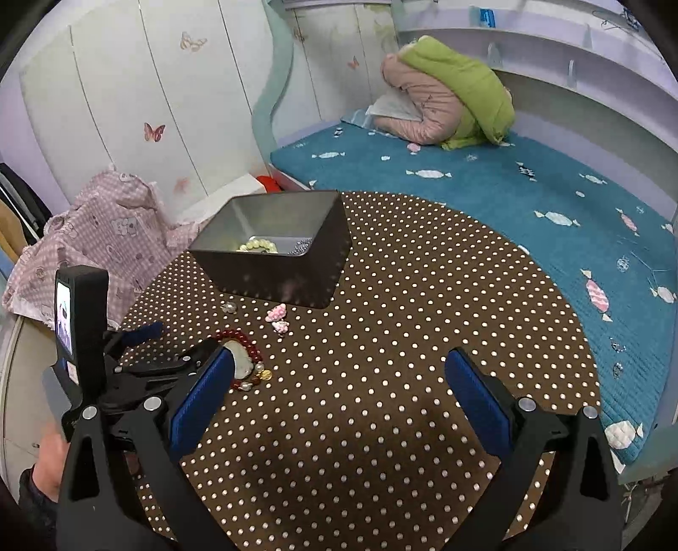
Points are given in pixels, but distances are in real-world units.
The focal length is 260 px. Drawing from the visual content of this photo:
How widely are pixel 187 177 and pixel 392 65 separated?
3.977 feet

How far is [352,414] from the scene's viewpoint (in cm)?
17.0

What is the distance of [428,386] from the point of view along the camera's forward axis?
6.73 inches

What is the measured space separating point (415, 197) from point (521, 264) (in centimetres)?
16.3

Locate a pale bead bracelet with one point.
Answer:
(259, 246)

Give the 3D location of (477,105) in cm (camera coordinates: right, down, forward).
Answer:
(59.8, -73.2, 82.8)

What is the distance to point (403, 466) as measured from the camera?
0.446ft

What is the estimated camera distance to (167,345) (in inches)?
9.69

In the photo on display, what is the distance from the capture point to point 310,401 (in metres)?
0.183

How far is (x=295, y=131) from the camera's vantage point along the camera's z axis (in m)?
1.351

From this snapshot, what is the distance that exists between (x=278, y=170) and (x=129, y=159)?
0.839 m

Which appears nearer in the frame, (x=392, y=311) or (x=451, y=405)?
(x=451, y=405)

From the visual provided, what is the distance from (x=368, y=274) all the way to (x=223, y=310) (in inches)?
6.16

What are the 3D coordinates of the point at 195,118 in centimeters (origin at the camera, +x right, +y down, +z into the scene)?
(-73.6, -81.1, 101.3)

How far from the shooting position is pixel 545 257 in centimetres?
52.9

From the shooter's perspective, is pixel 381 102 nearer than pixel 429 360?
No

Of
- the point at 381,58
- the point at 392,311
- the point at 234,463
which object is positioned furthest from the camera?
the point at 381,58

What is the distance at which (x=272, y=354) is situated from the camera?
21.8 centimetres
